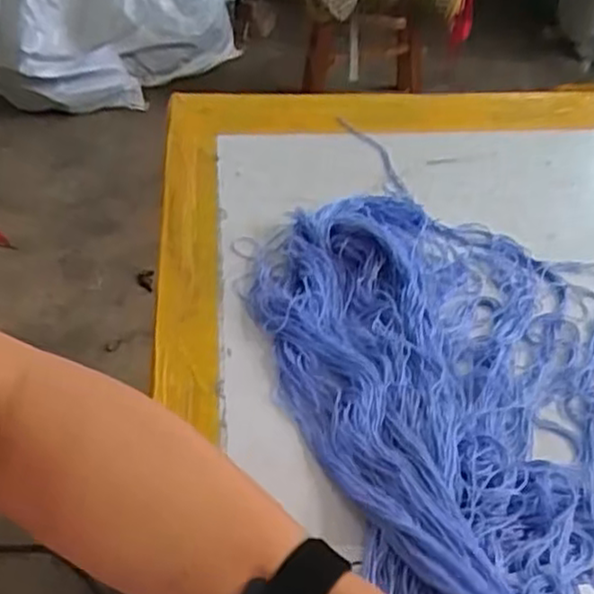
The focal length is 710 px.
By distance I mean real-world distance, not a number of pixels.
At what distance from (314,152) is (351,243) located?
0.168 metres

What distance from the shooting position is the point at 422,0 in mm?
1784

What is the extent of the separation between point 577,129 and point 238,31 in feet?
6.430

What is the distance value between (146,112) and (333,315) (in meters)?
1.648

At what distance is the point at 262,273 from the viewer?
57.6cm

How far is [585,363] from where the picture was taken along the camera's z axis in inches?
20.14

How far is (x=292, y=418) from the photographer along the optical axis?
1.541 feet

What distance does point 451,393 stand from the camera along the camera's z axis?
0.480 metres

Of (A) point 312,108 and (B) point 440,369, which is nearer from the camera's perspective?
(B) point 440,369

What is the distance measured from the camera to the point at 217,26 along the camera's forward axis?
2.162m

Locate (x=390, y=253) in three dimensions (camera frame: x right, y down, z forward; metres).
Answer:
(0.072, -0.032, 0.558)

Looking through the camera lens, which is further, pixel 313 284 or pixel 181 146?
pixel 181 146

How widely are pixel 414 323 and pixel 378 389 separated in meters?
0.073

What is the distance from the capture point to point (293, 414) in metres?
0.472

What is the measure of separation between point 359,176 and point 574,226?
0.203 meters

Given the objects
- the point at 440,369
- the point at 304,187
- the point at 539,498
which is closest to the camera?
the point at 539,498

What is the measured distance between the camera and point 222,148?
71.5cm

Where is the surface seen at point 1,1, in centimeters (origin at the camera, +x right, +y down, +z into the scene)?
(-72.5, -71.8, 186.0)

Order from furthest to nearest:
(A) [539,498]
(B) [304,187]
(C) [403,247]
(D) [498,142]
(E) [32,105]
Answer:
(E) [32,105] > (D) [498,142] > (B) [304,187] > (C) [403,247] > (A) [539,498]

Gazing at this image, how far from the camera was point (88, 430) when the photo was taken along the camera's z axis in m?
0.294

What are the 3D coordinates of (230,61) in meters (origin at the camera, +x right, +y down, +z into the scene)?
(-0.201, -0.707, 2.267)

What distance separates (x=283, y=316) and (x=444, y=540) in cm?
20.9

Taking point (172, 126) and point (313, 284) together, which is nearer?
point (313, 284)
